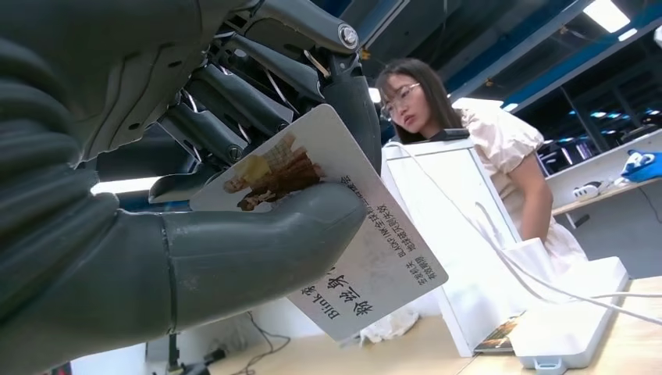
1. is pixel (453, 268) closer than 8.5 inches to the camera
no
